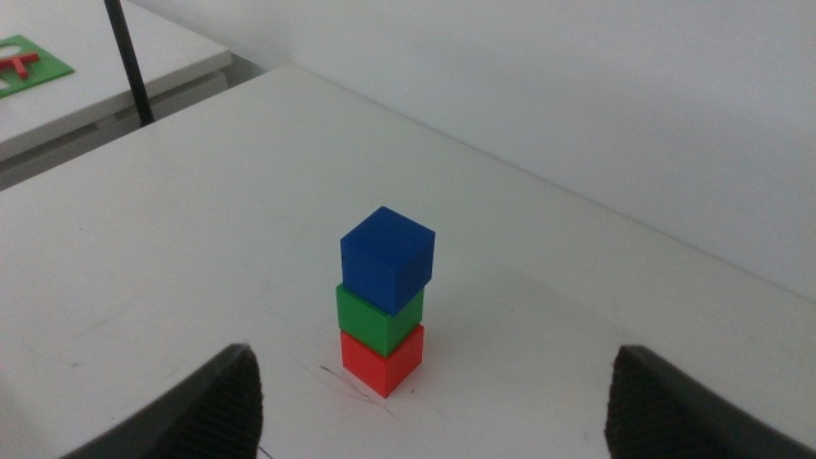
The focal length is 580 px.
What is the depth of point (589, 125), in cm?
63.8
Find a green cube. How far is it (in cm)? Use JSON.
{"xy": [378, 329], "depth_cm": 44.2}
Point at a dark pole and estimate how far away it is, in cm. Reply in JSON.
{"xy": [143, 102], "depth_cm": 81.9}
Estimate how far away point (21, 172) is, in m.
0.758
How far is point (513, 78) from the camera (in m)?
0.668
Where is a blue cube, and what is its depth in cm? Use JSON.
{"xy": [386, 247], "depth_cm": 40.7}
